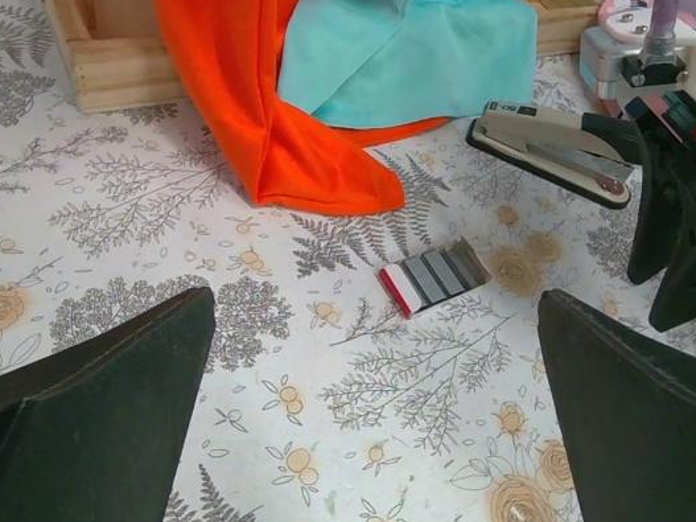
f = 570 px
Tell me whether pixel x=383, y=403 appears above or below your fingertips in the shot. below
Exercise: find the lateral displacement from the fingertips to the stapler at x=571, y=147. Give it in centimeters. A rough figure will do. right: 16 cm
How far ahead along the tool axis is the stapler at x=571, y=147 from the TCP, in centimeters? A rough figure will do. 28 cm
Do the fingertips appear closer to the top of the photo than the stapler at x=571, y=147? no
